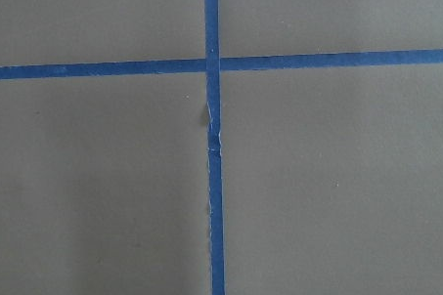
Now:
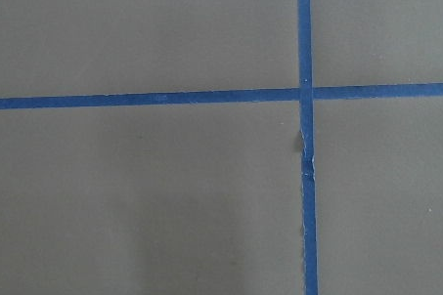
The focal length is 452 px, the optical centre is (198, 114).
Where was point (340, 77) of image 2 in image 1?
[248, 47]
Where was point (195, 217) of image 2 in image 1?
[96, 197]
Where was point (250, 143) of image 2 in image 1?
[155, 117]
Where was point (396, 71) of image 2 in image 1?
[305, 41]
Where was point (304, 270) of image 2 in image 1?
[210, 250]
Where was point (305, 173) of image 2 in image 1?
[212, 148]
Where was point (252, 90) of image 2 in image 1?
[157, 61]
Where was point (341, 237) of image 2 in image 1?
[248, 215]
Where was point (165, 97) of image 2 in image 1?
[64, 68]
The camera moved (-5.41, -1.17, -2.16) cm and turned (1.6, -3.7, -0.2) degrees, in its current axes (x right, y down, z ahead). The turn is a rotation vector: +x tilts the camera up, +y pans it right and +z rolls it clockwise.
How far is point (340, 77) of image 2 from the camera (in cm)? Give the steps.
Same point in image 1: (248, 47)
Lens distortion: small
Without the rotation = (248, 47) rotated by (-1.6, 3.7, 0.2) degrees = (278, 60)
Parallax in x = 278 - 340 = -62 px
Pixels from centre = 278 - 198 = 80 px
Depth = (focal length * move right - pixels from centre * move ahead) / parallax = (452 * (-5.41) - 80 * (-2.16)) / (-62) = (-2445.32 - (-172.8)) / (-62) = -2272.52 / (-62) = 36.7 cm
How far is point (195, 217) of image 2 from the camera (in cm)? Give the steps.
Same point in image 1: (96, 197)
Lens distortion: small
Without the rotation = (96, 197) rotated by (-1.6, 3.7, 0.2) degrees = (125, 209)
Parallax in x = 125 - 195 = -70 px
Pixels from centre = 125 - 198 = -73 px
Depth = (focal length * move right - pixels from centre * move ahead) / parallax = (452 * (-5.41) - (-73) * (-2.16)) / (-70) = (-2445.32 - 157.68) / (-70) = -2603 / (-70) = 37.2 cm
